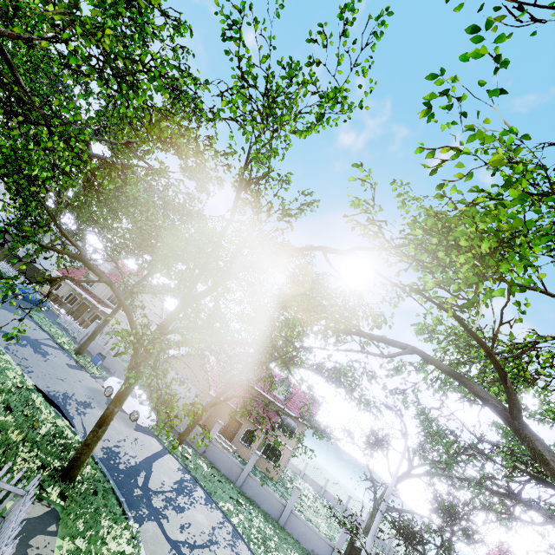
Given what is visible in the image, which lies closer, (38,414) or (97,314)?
(38,414)

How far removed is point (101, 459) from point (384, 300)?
532 inches

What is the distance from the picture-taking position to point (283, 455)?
29172 mm

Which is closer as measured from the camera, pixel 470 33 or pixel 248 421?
pixel 470 33

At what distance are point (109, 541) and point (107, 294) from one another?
3176 centimetres

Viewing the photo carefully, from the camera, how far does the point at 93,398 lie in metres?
17.1

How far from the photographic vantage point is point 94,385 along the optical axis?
1934cm

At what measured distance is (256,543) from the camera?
1409 cm

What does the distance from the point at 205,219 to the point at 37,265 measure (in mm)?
41727

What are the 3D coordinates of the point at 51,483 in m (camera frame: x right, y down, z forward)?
(-6.77, 6.18, 8.32)

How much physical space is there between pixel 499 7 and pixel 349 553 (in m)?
21.2

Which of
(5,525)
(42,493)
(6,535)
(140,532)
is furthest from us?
(140,532)

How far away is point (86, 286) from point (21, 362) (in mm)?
23721

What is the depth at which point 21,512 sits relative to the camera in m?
5.81

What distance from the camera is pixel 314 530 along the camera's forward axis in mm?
18297

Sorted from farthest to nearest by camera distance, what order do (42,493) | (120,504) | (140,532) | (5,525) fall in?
(120,504) → (140,532) → (42,493) → (5,525)

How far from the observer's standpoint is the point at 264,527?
1631cm

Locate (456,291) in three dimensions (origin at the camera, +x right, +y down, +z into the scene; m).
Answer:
(2.75, 0.22, 4.25)

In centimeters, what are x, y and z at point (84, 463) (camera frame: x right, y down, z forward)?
(-652, 628, 938)

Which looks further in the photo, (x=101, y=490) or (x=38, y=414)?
(x=38, y=414)

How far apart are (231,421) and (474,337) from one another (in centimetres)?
2983

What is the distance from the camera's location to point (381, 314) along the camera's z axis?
31.4 feet

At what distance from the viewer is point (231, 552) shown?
1192cm
